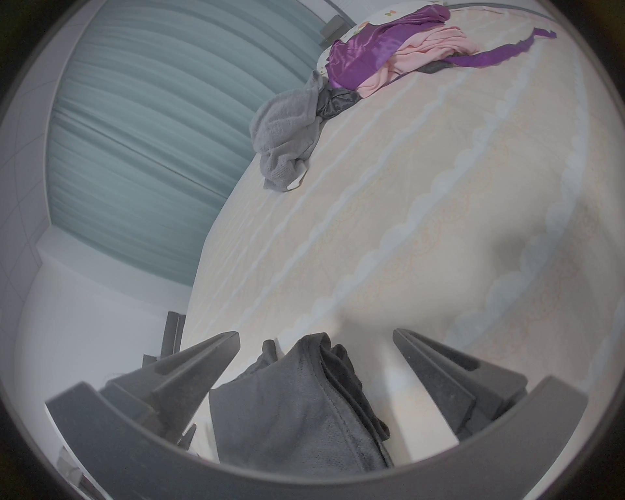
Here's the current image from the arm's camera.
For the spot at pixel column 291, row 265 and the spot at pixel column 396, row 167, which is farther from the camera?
The spot at pixel column 291, row 265.
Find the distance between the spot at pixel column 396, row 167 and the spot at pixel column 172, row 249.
Roughly 2.34 m.
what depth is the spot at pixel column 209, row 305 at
Roughly 0.44 m.
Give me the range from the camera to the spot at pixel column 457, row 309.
Roughly 0.07 m.
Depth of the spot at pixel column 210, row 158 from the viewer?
Roughly 1.18 m.
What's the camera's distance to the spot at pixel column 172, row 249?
Roughly 1.67 m.
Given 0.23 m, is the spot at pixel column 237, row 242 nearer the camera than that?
No.
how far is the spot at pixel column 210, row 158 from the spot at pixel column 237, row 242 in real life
Roughly 1.25 m.
